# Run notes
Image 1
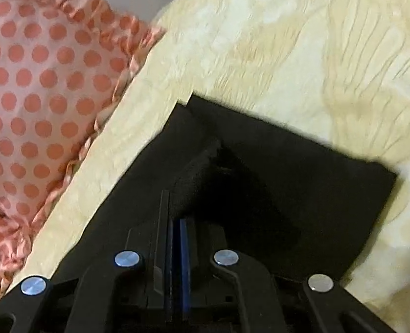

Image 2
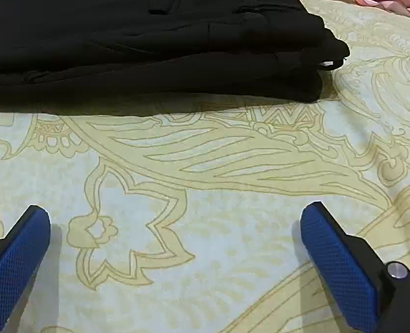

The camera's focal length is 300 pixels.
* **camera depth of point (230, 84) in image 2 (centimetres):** 16.7
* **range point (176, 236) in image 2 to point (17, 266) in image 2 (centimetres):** 5.8
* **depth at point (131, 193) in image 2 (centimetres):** 12.3
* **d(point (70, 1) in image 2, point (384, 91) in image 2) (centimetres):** 25.9
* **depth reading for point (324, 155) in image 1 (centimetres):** 13.4
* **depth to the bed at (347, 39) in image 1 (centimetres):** 15.3
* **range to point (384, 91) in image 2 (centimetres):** 18.1
